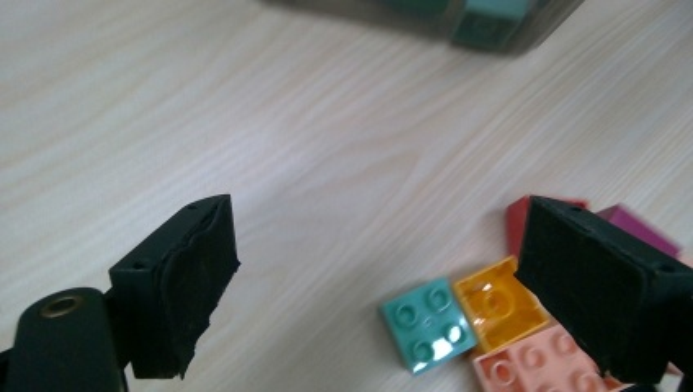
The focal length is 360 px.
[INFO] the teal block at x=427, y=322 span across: 3.2 cm
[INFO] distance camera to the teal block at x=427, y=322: 15.2 cm
